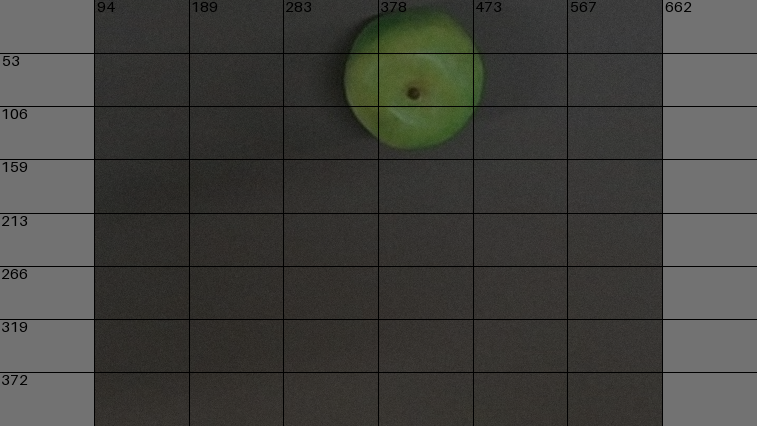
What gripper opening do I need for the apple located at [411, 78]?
~7.8 cm

